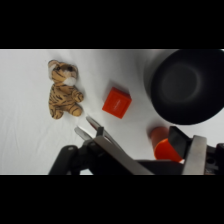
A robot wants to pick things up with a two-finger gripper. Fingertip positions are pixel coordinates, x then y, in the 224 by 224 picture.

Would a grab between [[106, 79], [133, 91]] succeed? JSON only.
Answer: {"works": false, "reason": "slips"}

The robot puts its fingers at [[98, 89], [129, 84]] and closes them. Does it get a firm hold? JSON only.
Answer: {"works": false, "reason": "slips"}

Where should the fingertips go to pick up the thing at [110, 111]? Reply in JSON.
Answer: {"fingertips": [[103, 95], [129, 108]]}

